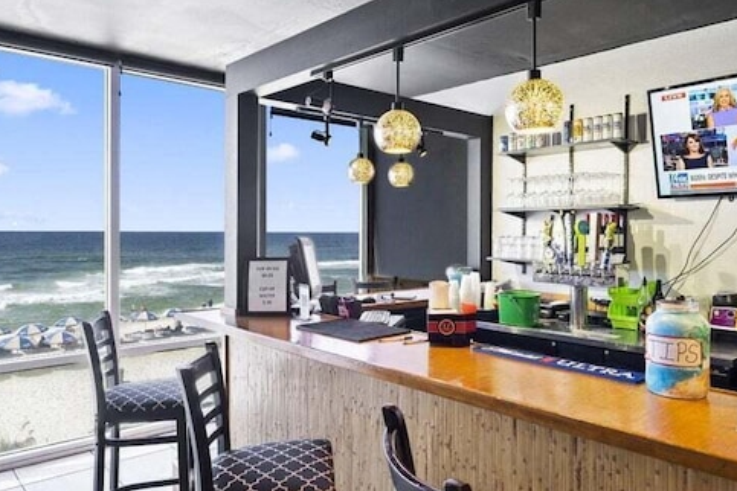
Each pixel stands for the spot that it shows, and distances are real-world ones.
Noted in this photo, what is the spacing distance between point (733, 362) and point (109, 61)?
410 cm

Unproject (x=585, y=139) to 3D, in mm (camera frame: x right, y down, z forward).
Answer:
(1535, -753, 3988)

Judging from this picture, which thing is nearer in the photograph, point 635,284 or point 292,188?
point 635,284

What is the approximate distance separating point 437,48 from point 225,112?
1429 mm

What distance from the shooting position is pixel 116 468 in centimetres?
275

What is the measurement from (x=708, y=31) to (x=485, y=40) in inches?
56.4

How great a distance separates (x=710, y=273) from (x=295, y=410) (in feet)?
9.14

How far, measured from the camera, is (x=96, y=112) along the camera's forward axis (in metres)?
4.23

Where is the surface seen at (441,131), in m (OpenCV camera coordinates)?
(0.62, -0.97, 4.76)

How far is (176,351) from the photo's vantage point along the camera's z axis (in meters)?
4.40

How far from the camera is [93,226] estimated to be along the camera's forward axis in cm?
409

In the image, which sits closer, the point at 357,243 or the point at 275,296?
the point at 275,296

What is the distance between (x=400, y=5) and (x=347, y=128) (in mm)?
3252

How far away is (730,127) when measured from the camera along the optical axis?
3.18 metres

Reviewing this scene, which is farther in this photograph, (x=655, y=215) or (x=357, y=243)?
(x=357, y=243)

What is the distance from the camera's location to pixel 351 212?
239 inches

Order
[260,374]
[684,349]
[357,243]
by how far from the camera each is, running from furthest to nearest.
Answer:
[357,243], [260,374], [684,349]

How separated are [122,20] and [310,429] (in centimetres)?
257

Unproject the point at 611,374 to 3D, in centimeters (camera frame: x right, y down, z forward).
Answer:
(75, 40, 177)

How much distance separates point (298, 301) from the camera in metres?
3.38

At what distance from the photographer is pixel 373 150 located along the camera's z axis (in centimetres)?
588

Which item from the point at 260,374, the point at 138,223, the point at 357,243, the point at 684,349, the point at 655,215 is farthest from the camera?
the point at 357,243

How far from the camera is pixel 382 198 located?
5978 mm
